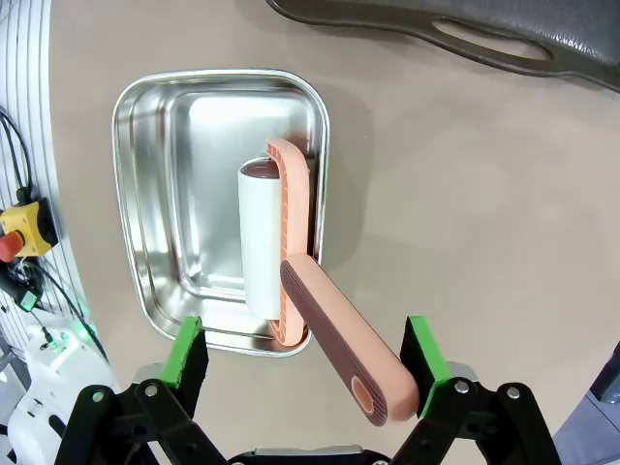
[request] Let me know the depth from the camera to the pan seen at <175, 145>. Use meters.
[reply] 0.235 m
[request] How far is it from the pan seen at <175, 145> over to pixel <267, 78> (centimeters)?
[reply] 10.2 cm
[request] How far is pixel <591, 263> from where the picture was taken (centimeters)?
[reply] 24.2 cm
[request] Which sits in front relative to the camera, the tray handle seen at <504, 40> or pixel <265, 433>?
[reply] the tray handle seen at <504, 40>
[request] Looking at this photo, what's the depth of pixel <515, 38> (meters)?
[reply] 0.177 m
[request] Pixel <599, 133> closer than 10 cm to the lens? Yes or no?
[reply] no
